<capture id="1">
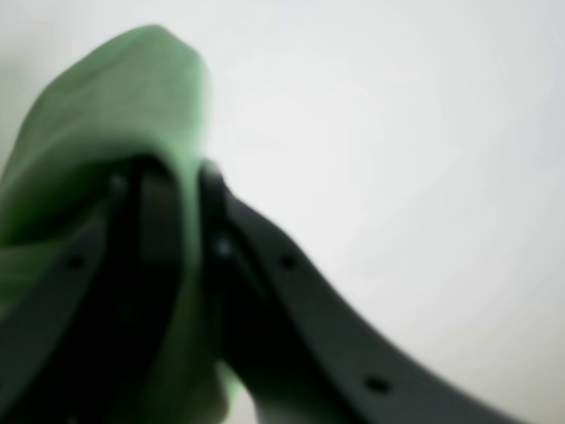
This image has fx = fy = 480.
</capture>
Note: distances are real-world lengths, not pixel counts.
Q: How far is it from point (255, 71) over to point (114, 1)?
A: about 15.0 centimeters
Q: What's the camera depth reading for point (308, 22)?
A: about 45.1 centimeters
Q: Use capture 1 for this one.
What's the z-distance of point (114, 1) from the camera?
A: about 42.0 centimeters
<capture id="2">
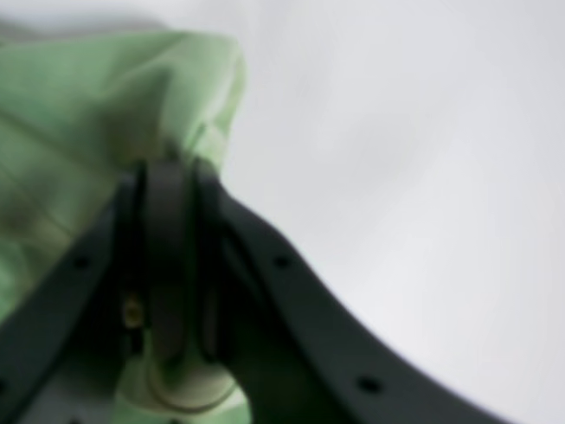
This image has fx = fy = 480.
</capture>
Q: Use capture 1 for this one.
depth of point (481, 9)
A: about 45.5 centimeters
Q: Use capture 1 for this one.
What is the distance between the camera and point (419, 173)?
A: about 56.4 centimeters
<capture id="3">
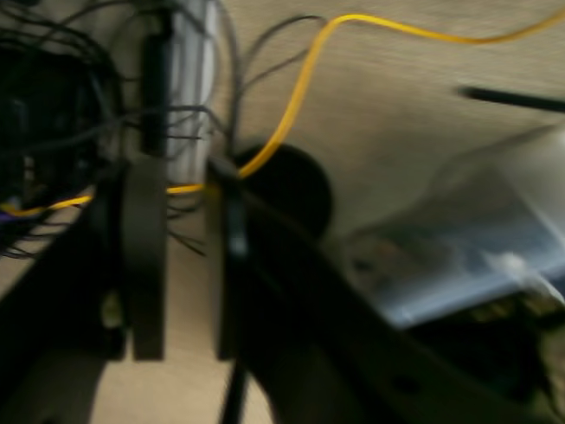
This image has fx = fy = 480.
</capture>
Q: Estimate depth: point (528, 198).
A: about 75.2 centimeters
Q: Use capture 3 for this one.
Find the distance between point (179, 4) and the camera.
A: about 73.7 centimeters
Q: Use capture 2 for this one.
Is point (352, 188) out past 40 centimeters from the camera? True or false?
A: false
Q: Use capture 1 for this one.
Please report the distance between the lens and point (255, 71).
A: about 47.8 centimeters
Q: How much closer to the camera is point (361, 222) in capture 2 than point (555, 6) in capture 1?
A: 19.2 centimeters
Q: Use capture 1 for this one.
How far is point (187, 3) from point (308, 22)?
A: about 11.2 centimeters
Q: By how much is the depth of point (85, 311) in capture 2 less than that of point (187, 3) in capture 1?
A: 35.7 centimeters
